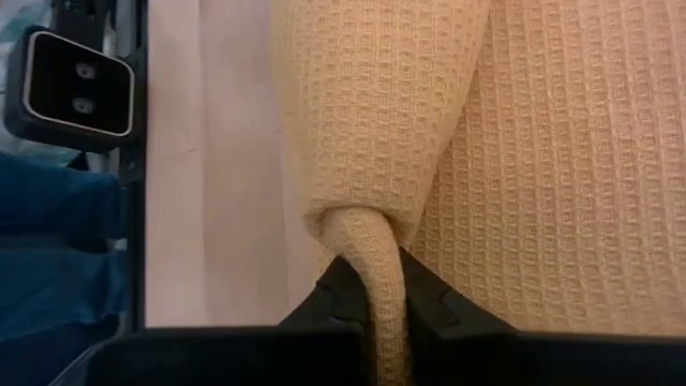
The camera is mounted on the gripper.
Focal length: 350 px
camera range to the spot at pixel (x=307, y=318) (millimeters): 60
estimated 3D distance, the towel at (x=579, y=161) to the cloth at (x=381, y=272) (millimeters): 59
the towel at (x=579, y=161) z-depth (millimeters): 88
